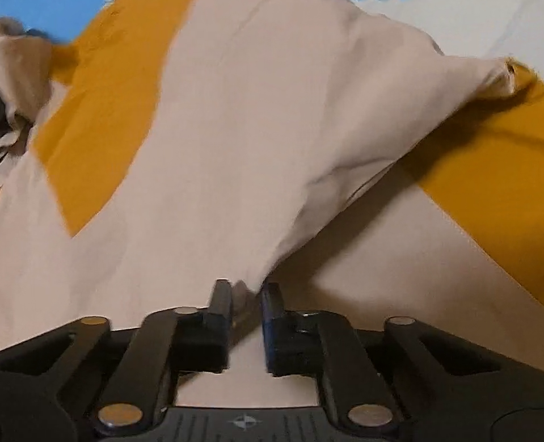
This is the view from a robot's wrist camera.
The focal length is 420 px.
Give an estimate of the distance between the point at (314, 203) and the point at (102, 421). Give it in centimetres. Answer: Roughly 11.0 cm
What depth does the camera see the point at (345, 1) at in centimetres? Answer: Roughly 17.6 cm
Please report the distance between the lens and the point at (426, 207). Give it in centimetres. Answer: Roughly 19.1 cm
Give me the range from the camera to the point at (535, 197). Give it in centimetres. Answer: Roughly 17.0 cm
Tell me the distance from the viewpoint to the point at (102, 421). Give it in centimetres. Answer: Roughly 5.5 cm
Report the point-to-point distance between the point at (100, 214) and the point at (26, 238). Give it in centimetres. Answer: Roughly 8.2 cm
